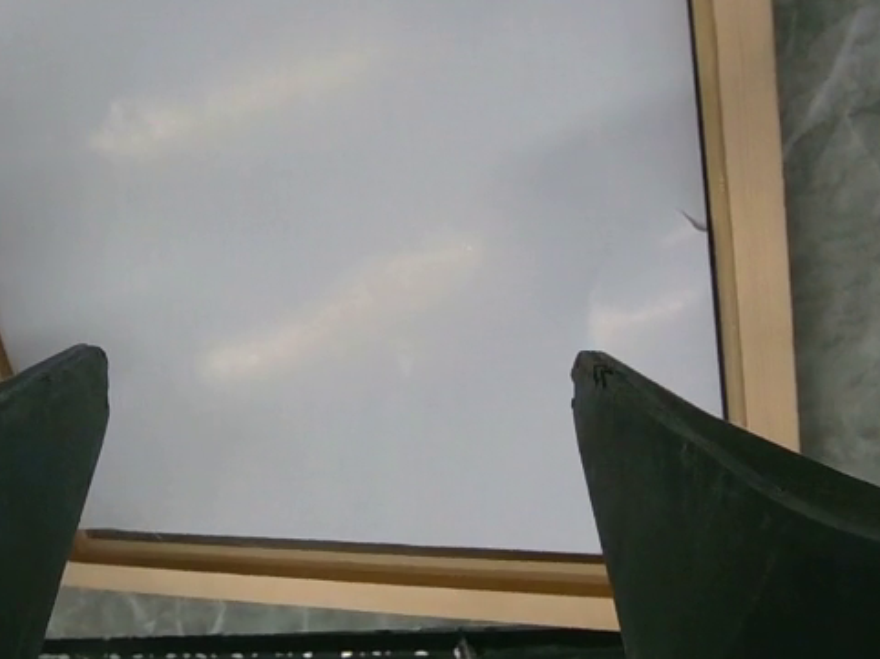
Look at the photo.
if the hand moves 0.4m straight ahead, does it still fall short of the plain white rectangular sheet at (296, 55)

no

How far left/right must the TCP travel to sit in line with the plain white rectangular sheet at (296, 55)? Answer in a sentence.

To line the gripper up with the plain white rectangular sheet at (296, 55), it needs to move 0.020m left.

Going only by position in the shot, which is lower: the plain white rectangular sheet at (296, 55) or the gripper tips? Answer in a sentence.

In the shot, the gripper tips appear lower than the plain white rectangular sheet at (296, 55).

